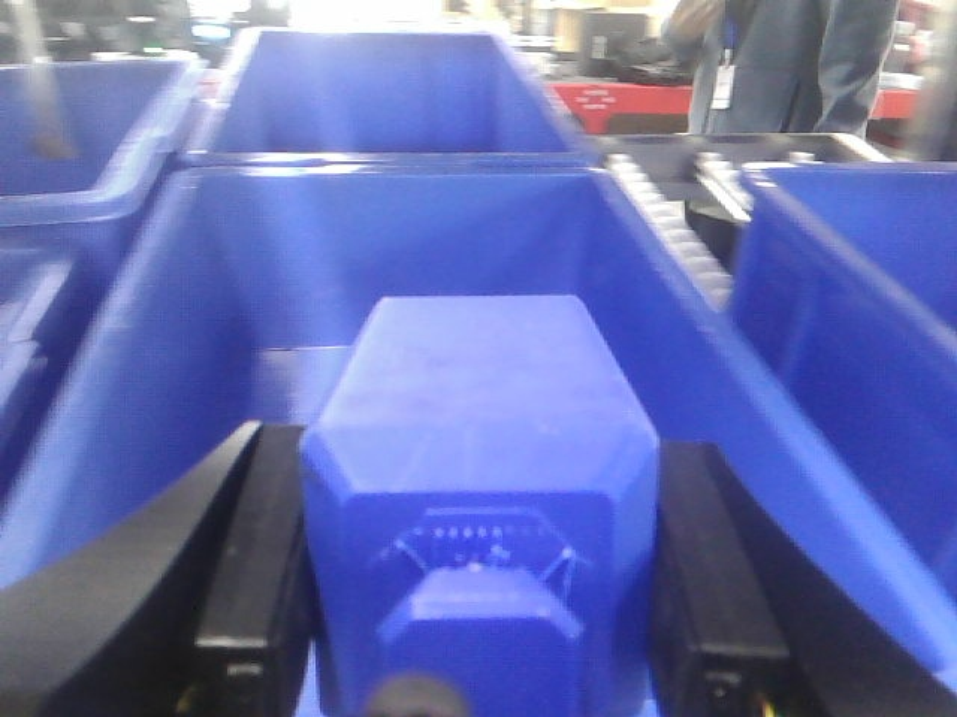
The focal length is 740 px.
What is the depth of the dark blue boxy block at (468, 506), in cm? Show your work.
Real size ≈ 4.1 cm
Edges: (305, 506), (655, 506)
Apparent size = 655 - 305 = 350 px
Depth = focal length * real size / apparent size = 740 * 4.1 / 350 = 8.7 cm
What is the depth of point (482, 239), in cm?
60.5
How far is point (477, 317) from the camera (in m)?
0.12
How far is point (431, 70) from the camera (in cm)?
98.3
